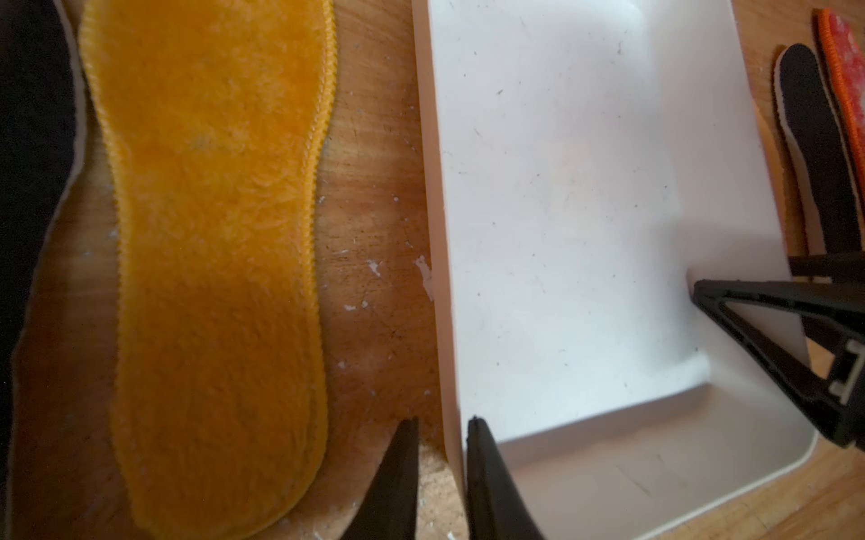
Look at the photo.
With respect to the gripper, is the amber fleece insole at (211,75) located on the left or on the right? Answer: left
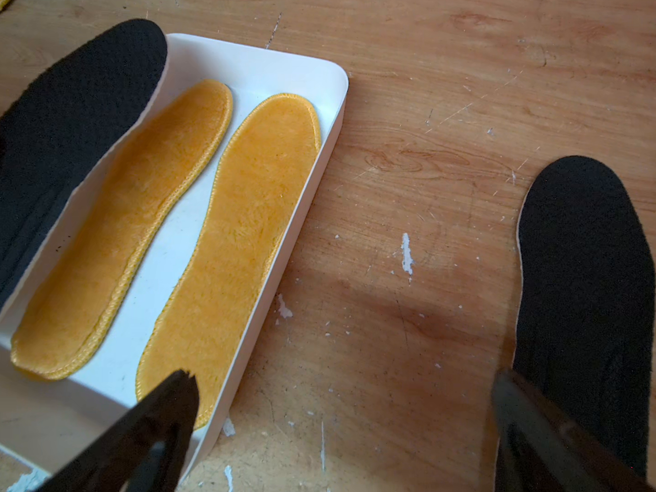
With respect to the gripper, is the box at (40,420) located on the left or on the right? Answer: left
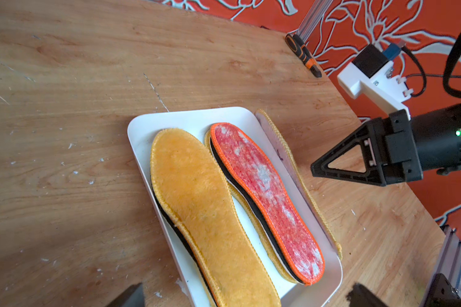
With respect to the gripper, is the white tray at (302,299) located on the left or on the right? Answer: right
